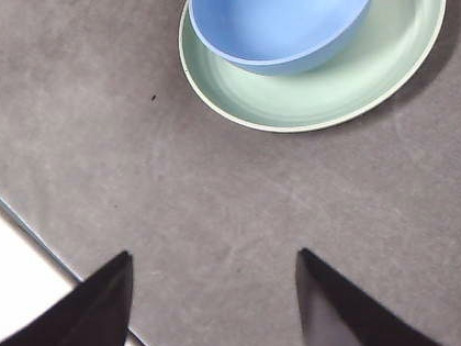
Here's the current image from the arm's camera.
**Right or left: which way to slide the gripper toward the green plate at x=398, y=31?**
Right

**Along the gripper's pointing direction, how far is the fingertip plane from the green plate? Say it as you would aloud.**
Twenty-six centimetres

**The green plate: does the gripper go up or down in its camera picture to point straight at it?**
Up

